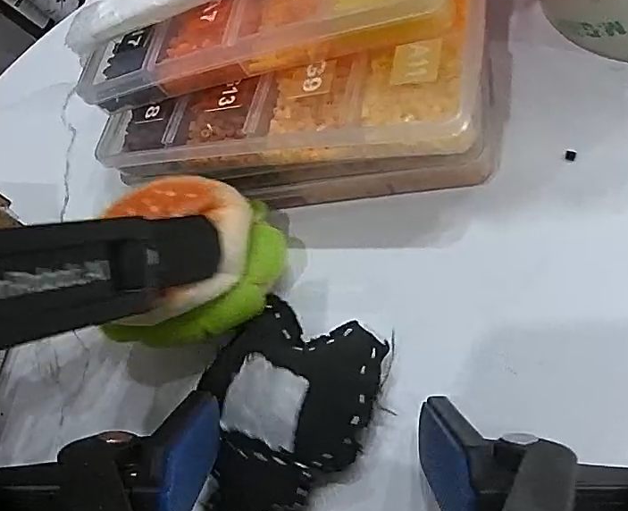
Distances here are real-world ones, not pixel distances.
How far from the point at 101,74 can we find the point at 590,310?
0.565ft

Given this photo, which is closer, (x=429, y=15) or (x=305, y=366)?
(x=429, y=15)

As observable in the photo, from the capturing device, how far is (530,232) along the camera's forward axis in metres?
0.186

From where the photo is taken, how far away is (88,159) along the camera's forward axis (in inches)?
11.64

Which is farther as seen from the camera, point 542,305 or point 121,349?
point 121,349

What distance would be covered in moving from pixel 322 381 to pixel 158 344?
52 millimetres

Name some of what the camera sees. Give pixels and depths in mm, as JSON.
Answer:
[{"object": "burger", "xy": [210, 284], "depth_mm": 183}]

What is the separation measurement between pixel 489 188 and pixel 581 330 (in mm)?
53

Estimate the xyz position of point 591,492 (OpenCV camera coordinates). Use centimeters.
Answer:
(4.1, 3.5, 8.8)

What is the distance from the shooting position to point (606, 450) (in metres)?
0.151

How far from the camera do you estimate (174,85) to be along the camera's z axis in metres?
0.204

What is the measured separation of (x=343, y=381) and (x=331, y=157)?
6.3 centimetres

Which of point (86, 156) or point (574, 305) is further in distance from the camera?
point (86, 156)

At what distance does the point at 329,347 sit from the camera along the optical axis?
0.628ft

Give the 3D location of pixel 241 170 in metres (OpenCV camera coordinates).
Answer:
(-0.023, -0.027, 0.207)

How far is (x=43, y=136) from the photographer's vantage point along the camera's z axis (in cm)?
32.5

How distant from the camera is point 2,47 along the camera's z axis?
1.276m

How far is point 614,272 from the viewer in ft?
0.555
